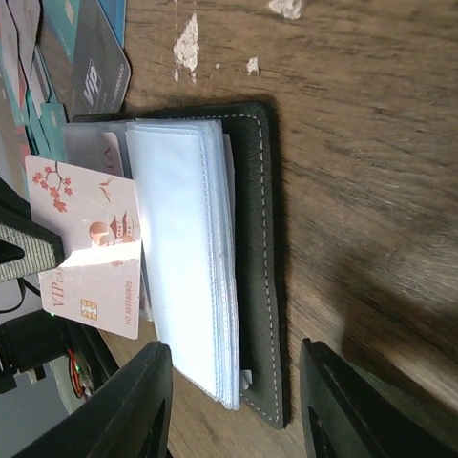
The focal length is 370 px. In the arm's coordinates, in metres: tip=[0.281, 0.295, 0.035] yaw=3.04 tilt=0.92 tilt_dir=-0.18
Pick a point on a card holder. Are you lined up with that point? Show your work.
Card holder: pixel (248, 121)
Spot straight below the gripper: (297, 330)
Error right in the image ~ -0.015 m
Error up in the image ~ 0.058 m
Image right, in the arm's axes = (cos(yaw), sin(yaw)) = (cos(3.04), sin(3.04)) = (-0.995, 0.101)
Image up, in the arm's axes = (-sin(yaw), cos(yaw)) = (-0.101, -0.995)
Move = error right * image right + error up * image up = -0.015 * (-0.995, 0.101) + 0.058 * (-0.101, -0.995) = (0.009, -0.059) m
Target = tip + move = (0.281, 0.295) + (0.009, -0.059) = (0.290, 0.236) m
Length of the move = sqrt(0.009**2 + (-0.059)**2) = 0.060 m
Lined up (within 0.02 m)? 0.060 >= 0.02, so no
